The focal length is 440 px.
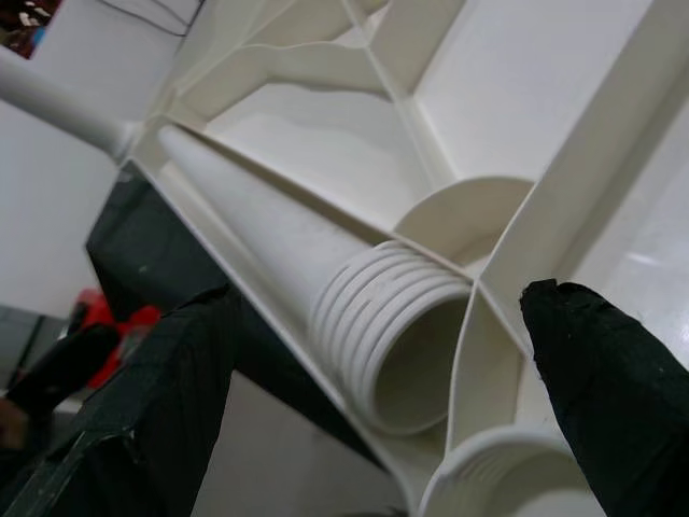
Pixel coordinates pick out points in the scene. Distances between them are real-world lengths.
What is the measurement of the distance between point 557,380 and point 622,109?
84mm

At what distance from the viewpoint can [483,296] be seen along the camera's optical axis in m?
0.109

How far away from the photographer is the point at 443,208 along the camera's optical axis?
13.4 cm

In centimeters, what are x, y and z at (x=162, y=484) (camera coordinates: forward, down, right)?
(6.5, 3.4, -2.7)

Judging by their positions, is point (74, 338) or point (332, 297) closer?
point (332, 297)

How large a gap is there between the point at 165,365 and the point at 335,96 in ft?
0.618

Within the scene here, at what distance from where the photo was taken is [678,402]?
0.061 meters

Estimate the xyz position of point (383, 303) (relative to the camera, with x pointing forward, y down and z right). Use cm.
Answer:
(11.7, 1.3, 1.2)

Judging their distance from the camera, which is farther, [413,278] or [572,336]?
[413,278]

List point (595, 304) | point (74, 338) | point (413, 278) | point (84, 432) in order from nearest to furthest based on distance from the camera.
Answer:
point (84, 432) → point (595, 304) → point (413, 278) → point (74, 338)

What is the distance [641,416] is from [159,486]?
0.073 meters

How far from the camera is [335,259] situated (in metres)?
0.153

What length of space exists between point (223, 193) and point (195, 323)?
0.155m

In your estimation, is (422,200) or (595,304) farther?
(422,200)

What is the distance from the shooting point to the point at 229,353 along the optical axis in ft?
0.313

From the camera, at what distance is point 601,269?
0.124 meters

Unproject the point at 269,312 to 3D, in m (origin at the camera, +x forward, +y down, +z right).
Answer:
(0.168, 0.023, -0.027)

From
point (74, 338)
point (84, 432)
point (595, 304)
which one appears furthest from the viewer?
point (74, 338)

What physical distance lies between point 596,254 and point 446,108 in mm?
84

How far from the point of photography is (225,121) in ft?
1.050

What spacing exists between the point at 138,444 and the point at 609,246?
0.420 feet

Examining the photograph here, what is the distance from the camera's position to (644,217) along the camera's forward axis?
12.2 cm

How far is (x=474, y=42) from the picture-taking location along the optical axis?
0.593 ft
